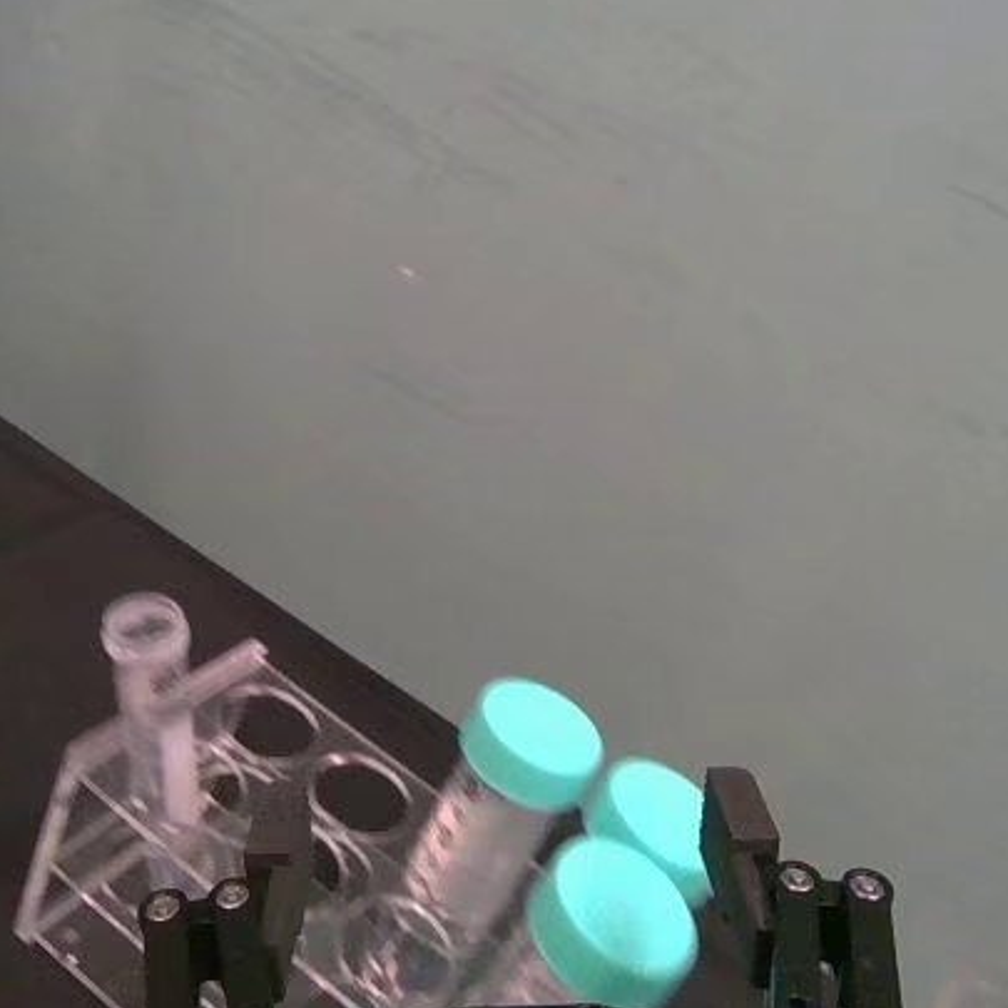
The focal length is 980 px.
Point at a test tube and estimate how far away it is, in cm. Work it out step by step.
Pixel: (608, 924)
Edge pixels: (528, 911), (668, 997)
Apparent size = sqrt((668 - 528)**2 + (997 - 911)**2) = 164 px
Physical size ~ 3.2 cm
Depth = focal length * physical size / apparent size = 980 * 3.2 / 164 = 19.1 cm
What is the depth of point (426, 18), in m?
0.717
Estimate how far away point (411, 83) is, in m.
0.735
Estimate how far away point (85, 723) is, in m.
0.358
